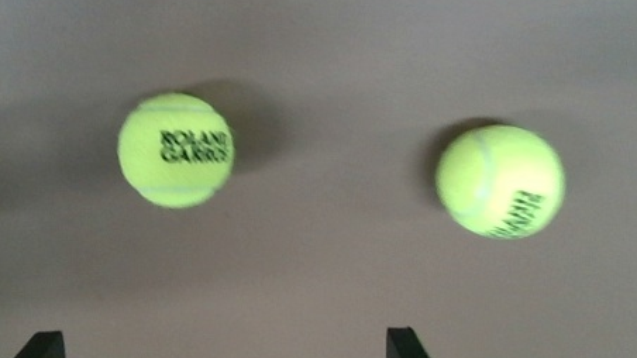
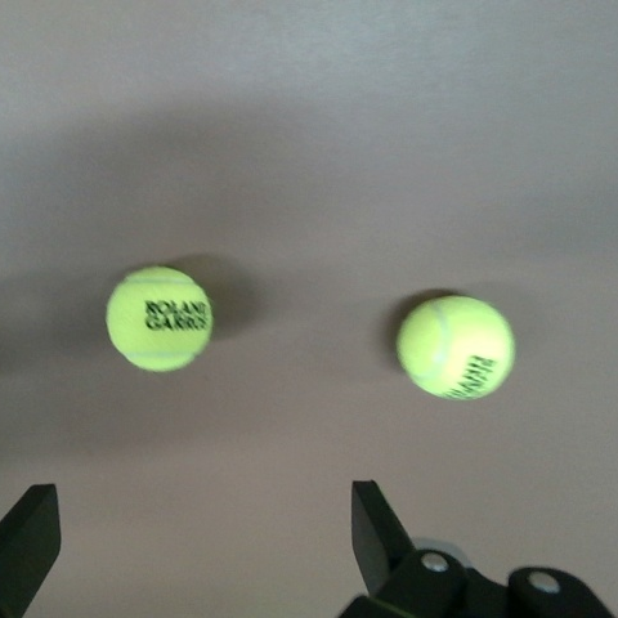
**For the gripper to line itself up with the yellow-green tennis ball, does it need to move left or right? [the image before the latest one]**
right

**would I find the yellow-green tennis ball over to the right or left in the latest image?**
right

